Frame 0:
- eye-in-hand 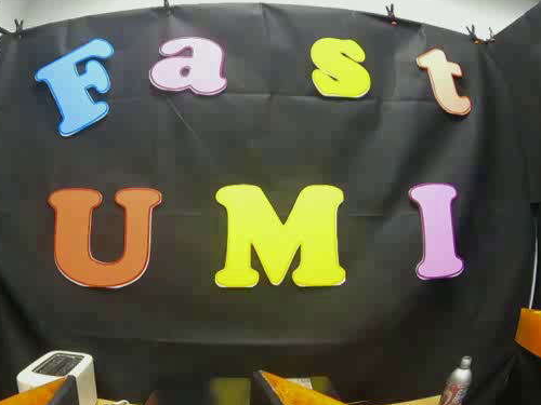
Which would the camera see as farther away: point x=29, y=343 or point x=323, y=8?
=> point x=323, y=8
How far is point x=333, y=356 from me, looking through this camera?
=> 77.6 cm
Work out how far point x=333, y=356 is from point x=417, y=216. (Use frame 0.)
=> 45.6 cm
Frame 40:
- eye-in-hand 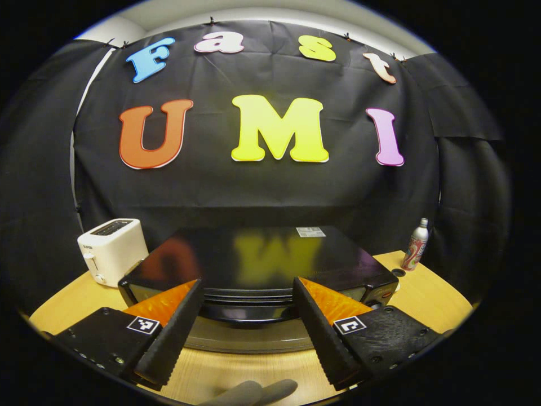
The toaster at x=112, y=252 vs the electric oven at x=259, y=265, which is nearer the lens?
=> the electric oven
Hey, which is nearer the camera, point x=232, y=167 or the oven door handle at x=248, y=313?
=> the oven door handle at x=248, y=313
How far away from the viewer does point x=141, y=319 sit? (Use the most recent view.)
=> 5.6 cm
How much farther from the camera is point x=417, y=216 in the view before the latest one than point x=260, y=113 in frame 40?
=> 33.2 cm
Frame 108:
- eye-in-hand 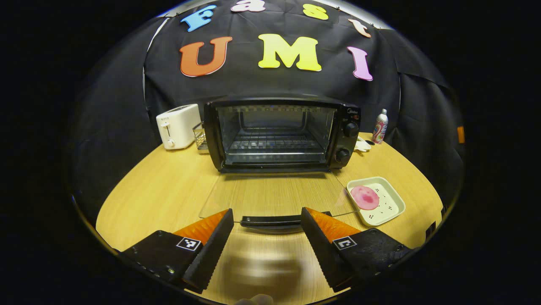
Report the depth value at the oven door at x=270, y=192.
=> 26.0 cm
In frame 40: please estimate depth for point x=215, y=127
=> 52.1 cm
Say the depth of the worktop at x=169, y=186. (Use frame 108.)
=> 25.5 cm
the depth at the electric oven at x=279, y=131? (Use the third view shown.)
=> 45.0 cm
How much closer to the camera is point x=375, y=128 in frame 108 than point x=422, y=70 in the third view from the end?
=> 53.3 cm
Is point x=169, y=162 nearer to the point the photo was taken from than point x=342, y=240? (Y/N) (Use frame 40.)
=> N
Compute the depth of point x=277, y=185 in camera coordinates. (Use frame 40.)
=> 56.0 cm
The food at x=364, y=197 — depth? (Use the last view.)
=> 22.2 cm
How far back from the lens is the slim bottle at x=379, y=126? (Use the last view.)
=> 41.8 cm
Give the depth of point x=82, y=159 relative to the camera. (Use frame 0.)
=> 78.9 cm
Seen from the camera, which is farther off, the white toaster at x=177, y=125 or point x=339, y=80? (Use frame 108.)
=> point x=339, y=80
